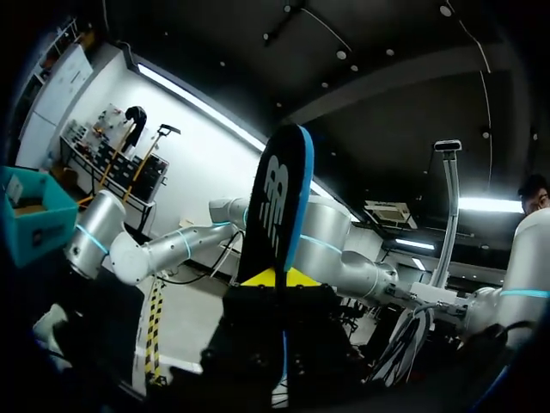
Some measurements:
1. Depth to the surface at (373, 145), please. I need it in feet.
8.8 ft, roughly.
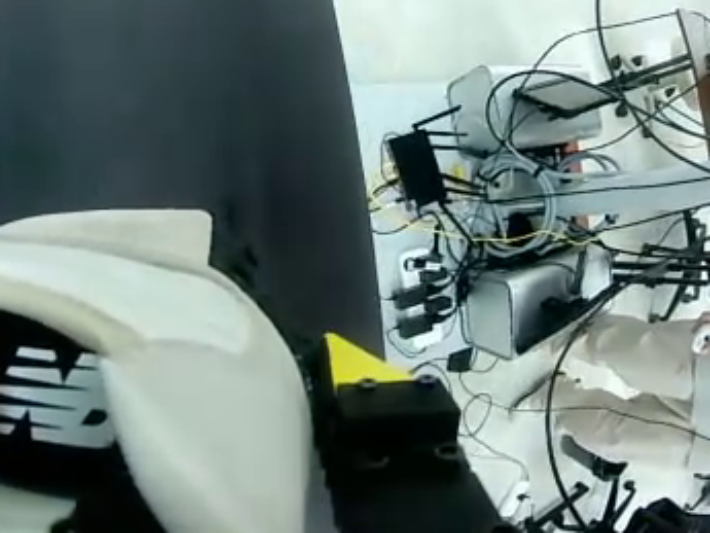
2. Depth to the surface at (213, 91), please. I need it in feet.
1.2 ft, roughly.
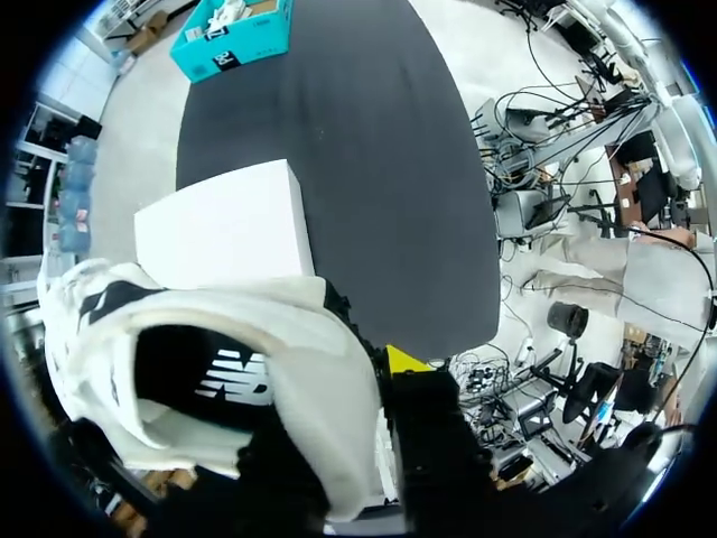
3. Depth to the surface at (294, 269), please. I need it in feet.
1.0 ft, roughly.
